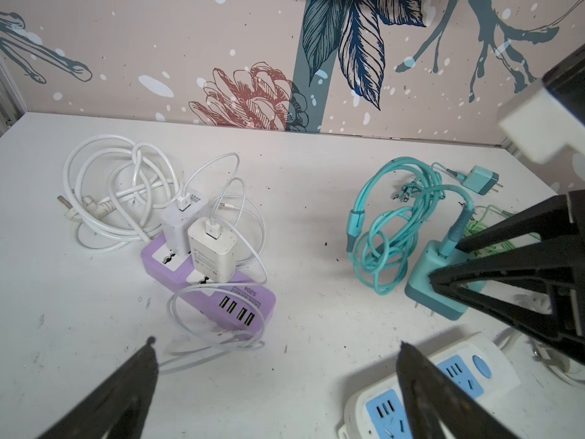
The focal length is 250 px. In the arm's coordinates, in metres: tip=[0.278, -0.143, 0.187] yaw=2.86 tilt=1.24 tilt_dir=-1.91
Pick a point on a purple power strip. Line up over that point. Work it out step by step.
Purple power strip: pixel (228, 303)
Where the gripper would land: (242, 419)
Error right in the picture ~ -0.025 m
Error up in the picture ~ 0.086 m
Picture right, in the arm's axes = (cos(yaw), sin(yaw)) = (cos(2.86), sin(2.86)) = (-0.961, 0.278)
Picture up, in the arm's axes = (-sin(yaw), cos(yaw)) = (-0.278, -0.961)
Move = error right * picture right + error up * picture up = -0.025 * (-0.961, 0.278) + 0.086 * (-0.278, -0.961) = (0.000, -0.090) m
Target = tip + move = (0.278, -0.143) + (0.000, -0.090) = (0.278, -0.233) m
Distance to move = sqrt(0.000**2 + (-0.090)**2) = 0.090 m
Lined up already (within 0.02 m)? 0.090 >= 0.02, so no
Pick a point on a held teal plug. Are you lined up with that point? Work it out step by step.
Held teal plug: pixel (426, 270)
Where the gripper would land: (242, 419)
Error right in the picture ~ 0.122 m
Error up in the picture ~ 0.072 m
Picture right, in the arm's axes = (cos(yaw), sin(yaw)) = (cos(2.86), sin(2.86)) = (-0.961, 0.278)
Picture up, in the arm's axes = (-sin(yaw), cos(yaw)) = (-0.278, -0.961)
Move = error right * picture right + error up * picture up = 0.122 * (-0.961, 0.278) + 0.072 * (-0.278, -0.961) = (-0.137, -0.035) m
Target = tip + move = (0.278, -0.143) + (-0.137, -0.035) = (0.141, -0.178) m
Distance to move = sqrt((-0.137)**2 + (-0.035)**2) = 0.141 m
Lined up (within 0.02 m)? 0.141 >= 0.02, so no
